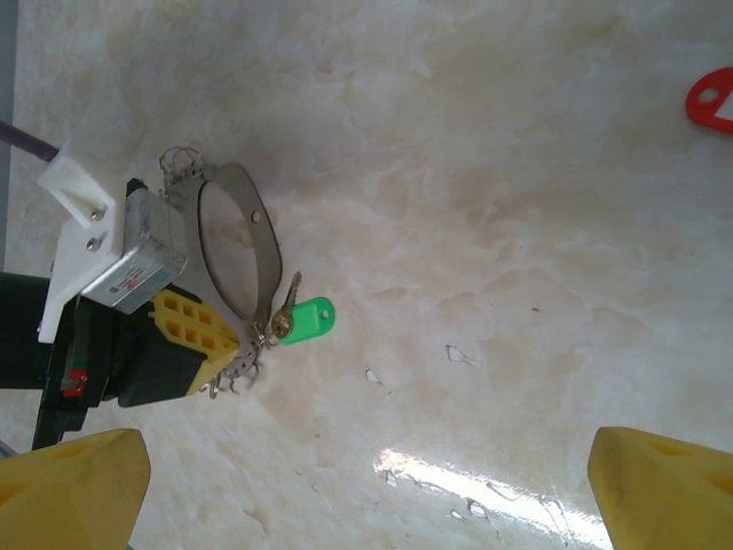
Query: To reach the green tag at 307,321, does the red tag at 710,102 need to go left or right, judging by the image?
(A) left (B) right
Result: (A) left
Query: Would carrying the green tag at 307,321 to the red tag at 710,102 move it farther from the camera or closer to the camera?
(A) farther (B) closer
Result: (B) closer
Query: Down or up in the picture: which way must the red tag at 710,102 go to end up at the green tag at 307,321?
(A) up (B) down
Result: (B) down
